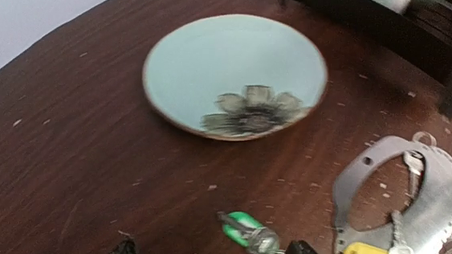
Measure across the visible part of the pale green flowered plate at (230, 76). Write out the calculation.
Actual size ≈ 19.3 cm
Edge pixels: (143, 77), (326, 77)
Size in pixels = 326 − 143 = 183 px
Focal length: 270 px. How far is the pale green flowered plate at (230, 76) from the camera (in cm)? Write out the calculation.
Distance = focal length × actual size / size in pixels = 270 × 19.3 / 183 = 28.5 cm
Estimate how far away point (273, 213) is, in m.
0.21
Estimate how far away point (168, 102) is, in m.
0.27
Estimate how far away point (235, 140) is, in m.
0.23
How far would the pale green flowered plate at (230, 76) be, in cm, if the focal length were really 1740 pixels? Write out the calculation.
Distance = focal length × actual size / size in pixels = 1740 × 19.3 / 183 = 183.5 cm
